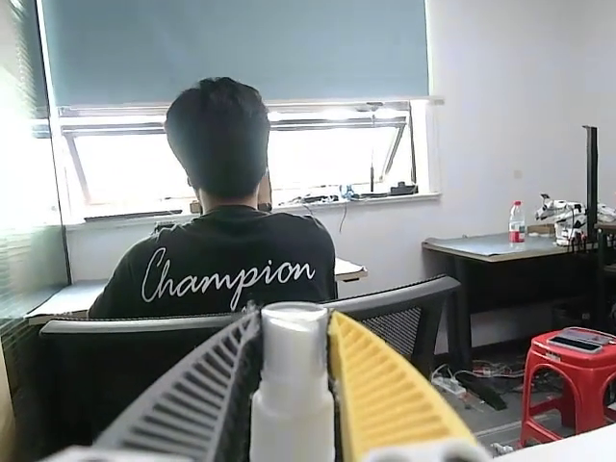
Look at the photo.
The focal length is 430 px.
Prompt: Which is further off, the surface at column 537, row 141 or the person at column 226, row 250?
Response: the surface at column 537, row 141

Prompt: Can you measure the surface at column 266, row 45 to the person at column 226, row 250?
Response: 1.34 meters

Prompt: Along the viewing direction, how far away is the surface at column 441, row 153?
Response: 2.05 meters

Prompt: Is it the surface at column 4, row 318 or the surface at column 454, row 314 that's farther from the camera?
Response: the surface at column 454, row 314

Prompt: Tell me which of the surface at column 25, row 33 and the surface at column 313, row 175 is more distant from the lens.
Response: the surface at column 313, row 175

